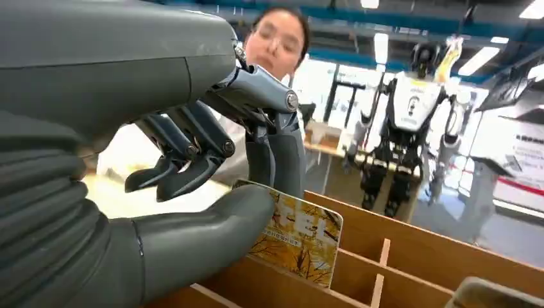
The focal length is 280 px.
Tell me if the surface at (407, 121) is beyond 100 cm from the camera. Yes
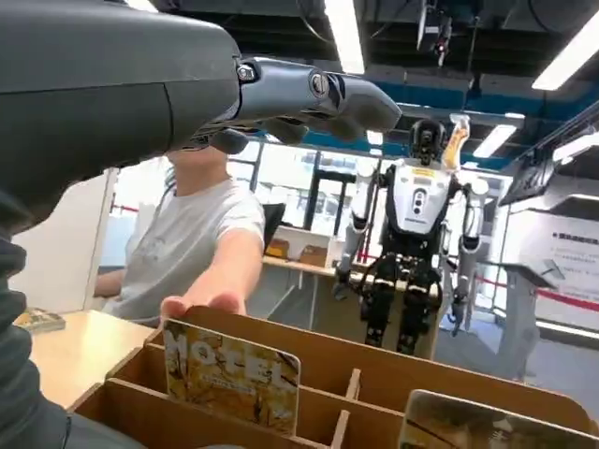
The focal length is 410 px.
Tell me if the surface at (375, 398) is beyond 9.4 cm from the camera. Yes
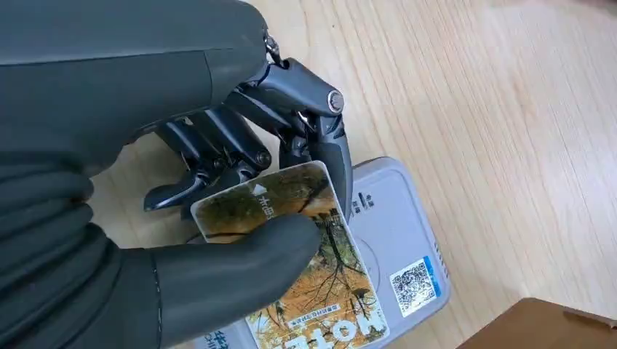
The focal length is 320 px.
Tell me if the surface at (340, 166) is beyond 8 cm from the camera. Yes
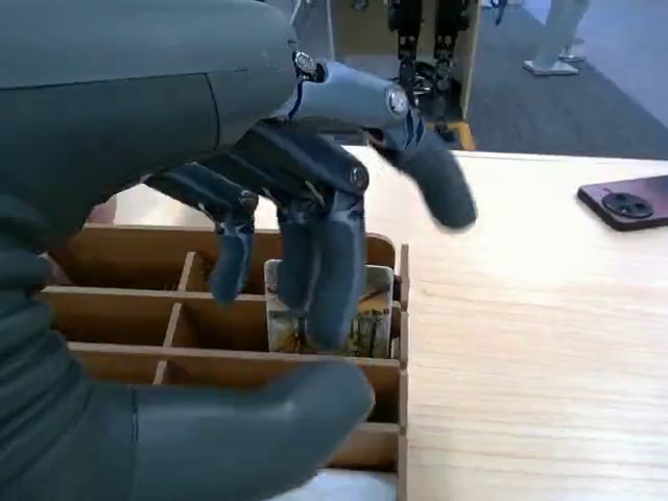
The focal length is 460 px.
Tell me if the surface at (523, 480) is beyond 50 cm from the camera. No
